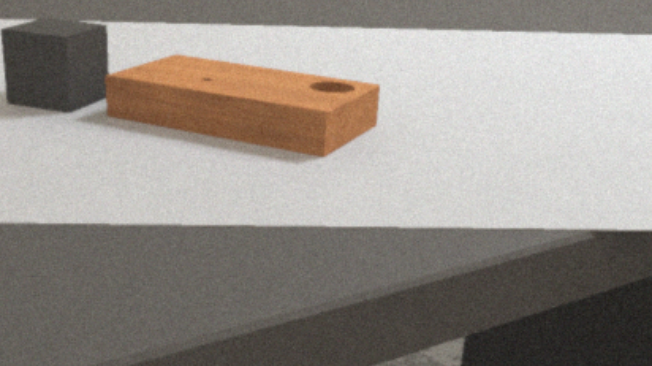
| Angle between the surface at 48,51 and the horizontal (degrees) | 90 deg |
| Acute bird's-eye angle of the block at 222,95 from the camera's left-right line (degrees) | 25 deg |
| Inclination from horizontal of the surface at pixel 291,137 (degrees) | 90 deg |
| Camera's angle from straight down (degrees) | 71 deg |
